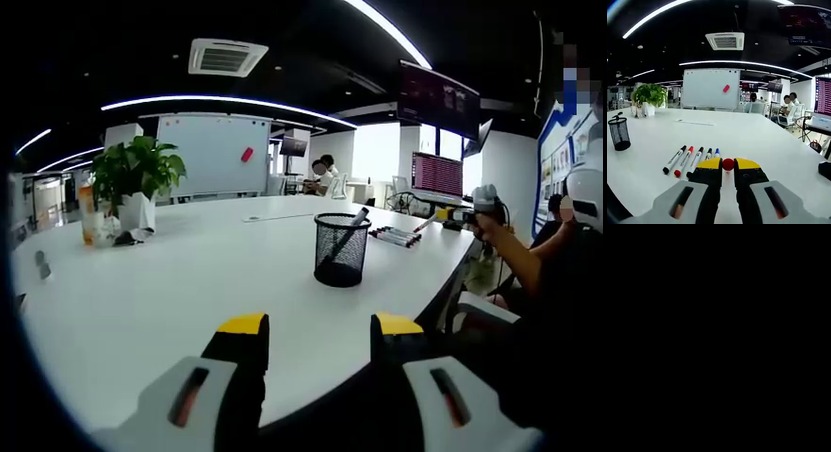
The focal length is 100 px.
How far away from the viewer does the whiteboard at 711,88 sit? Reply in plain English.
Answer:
Measured from the camera, the whiteboard at 711,88 is 143.2 centimetres away.
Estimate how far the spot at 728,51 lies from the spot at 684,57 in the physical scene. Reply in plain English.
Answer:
The straight-line distance between the spot at 684,57 and the spot at 728,51 is 179.5 centimetres.
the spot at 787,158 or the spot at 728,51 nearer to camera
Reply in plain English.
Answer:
Comparing the spot at 787,158 with the spot at 728,51, the nearer to the camera is the spot at 787,158.
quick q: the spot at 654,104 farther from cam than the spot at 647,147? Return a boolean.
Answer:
true
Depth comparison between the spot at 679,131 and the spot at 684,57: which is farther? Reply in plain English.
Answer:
Between the spot at 679,131 and the spot at 684,57, the one lying at greater depth is the spot at 684,57.
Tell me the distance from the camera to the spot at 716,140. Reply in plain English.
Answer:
The spot at 716,140 sits 37.5 centimetres from the camera.
